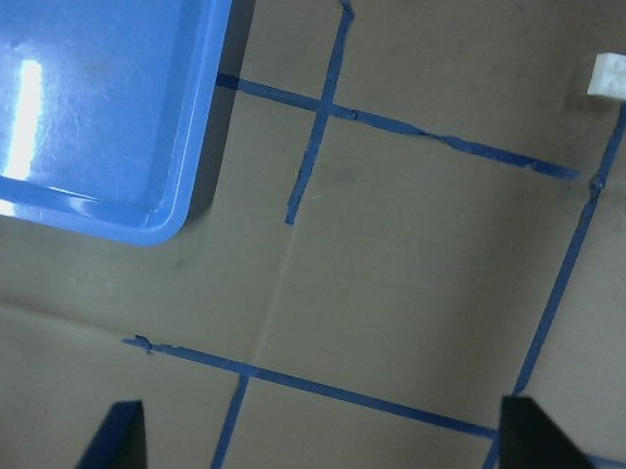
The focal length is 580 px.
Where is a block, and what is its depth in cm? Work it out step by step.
Pixel: (617, 77)
Edges: (613, 98), (622, 55)
Span in pixels = √((622 − 613)² + (98 − 55)²) = 44 px
True span ≈ 3.3 cm
Depth = focal length × true span ÷ span in pixels = 580 × 3.3 ÷ 44 = 43.5 cm
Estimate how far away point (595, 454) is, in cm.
52.4
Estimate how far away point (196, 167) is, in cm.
45.3
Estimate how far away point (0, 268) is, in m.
0.503
